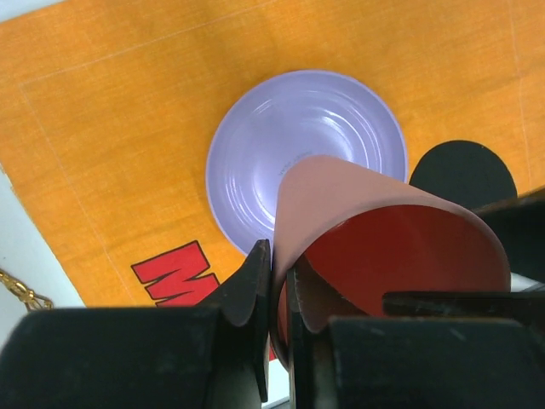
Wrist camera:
Would you say the surface at <329, 141> sits under 80 centimeters away from the camera?
=> Yep.
Which of these is closer to the viewer: the surface at <249, 183> or the surface at <359, 274>?
=> surface at <359, 274>
How far away from the viewer does the surface at <95, 93> sit in centimetres?
=> 29.8
Please report the distance between the lens and the surface at <129, 299>. Report lengths in centimetres.
=> 35.4
Given the surface at <377, 221> and the surface at <422, 178>, return the one closer to the camera.
=> surface at <377, 221>
Find the distance between the surface at <359, 274> and the surface at <377, 221>. Report lengths in centimetres.
=> 3.1
